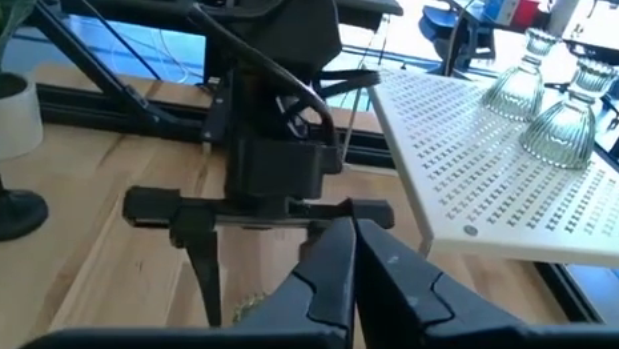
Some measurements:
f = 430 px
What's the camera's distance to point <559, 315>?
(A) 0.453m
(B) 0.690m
(A)
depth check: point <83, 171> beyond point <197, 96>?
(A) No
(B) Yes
(A)
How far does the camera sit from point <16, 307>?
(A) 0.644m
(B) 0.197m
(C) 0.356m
(C)
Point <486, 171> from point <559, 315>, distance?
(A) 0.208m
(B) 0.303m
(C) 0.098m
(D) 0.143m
(A)
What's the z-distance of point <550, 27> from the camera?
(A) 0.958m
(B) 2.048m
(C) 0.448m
(B)
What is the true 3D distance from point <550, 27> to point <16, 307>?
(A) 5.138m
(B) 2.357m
(B)
